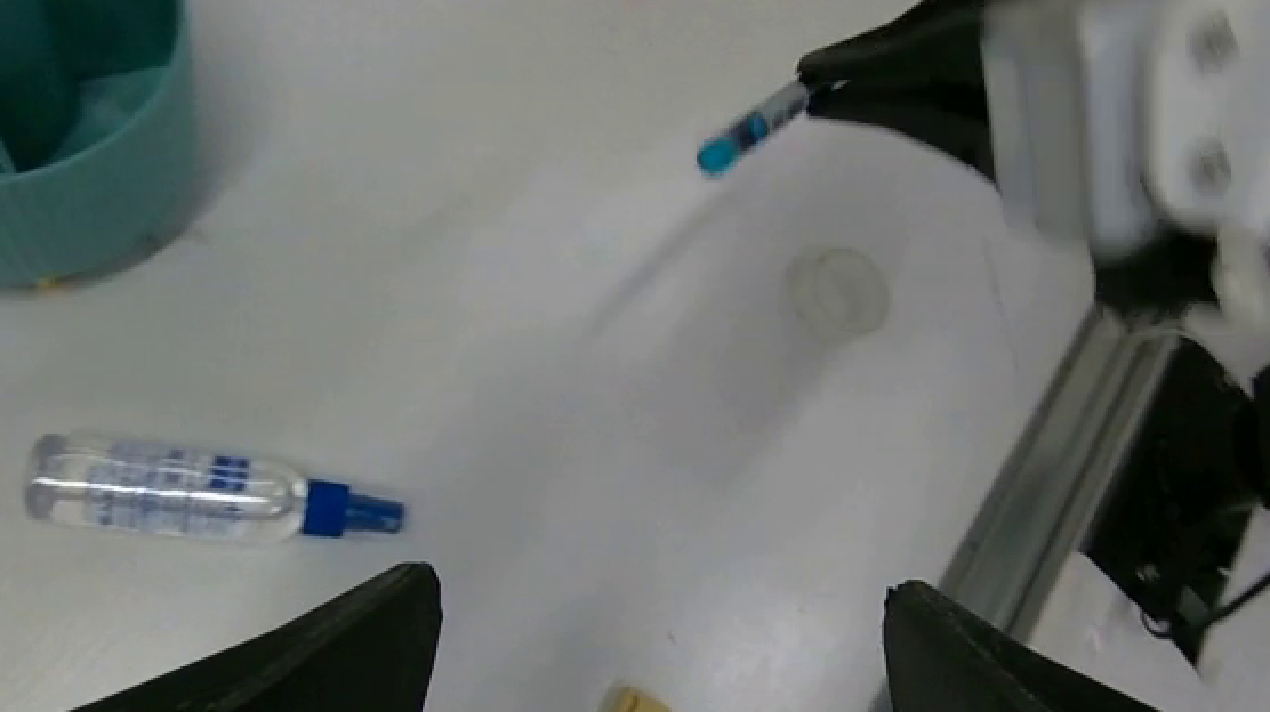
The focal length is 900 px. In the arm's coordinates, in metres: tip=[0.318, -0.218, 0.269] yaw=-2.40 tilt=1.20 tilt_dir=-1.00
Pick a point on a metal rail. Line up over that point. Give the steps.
Metal rail: at (990, 553)
Where the gripper would land: (431, 685)
Error right in the picture ≈ 0.307 m
Error up in the picture ≈ 0.086 m
Picture right, in the arm's axes = (cos(yaw), sin(yaw)) = (cos(-2.40), sin(-2.40)) = (-0.737, -0.675)
Picture up, in the arm's axes = (-sin(yaw), cos(yaw)) = (0.675, -0.737)
Move = error right · picture right + error up · picture up = 0.307 · (-0.737, -0.675) + 0.086 · (0.675, -0.737) = (-0.168, -0.271) m
New position = tip + move = (0.318, -0.218) + (-0.168, -0.271) = (0.150, -0.489) m
Length of the move = √((-0.168)² + (-0.271)²) = 0.319 m
Lined up before the move (within 0.02 m)? 0.319 ≥ 0.02, so no
